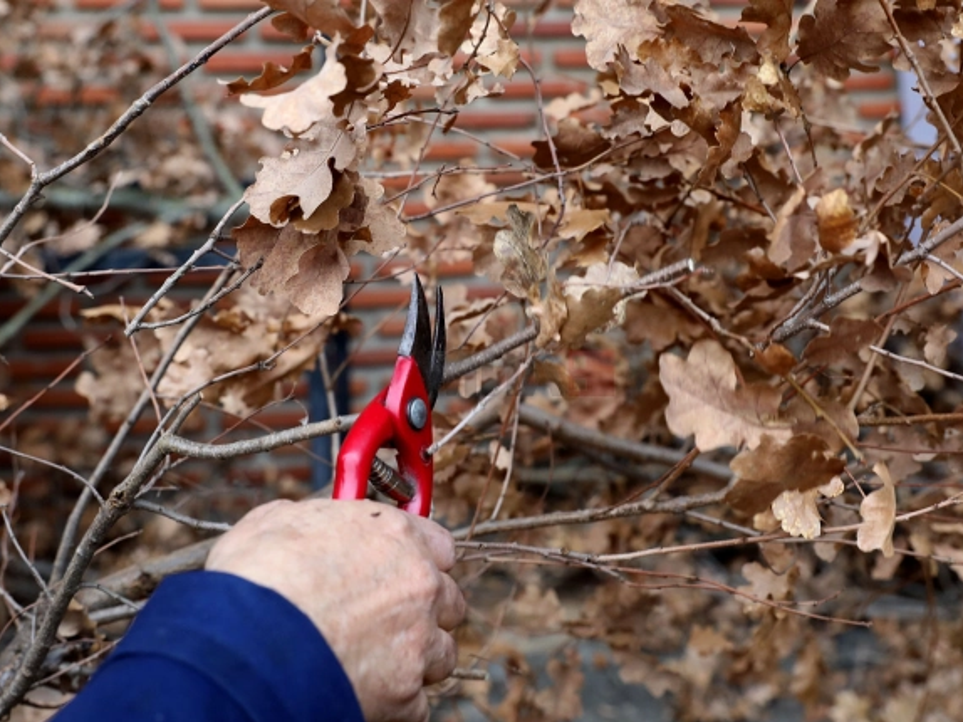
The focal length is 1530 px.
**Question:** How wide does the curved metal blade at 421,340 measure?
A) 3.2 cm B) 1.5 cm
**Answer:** B)

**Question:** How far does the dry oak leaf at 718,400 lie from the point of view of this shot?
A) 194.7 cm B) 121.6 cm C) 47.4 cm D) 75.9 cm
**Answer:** D)

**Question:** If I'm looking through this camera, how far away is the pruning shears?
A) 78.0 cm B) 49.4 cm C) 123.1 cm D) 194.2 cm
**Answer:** A)

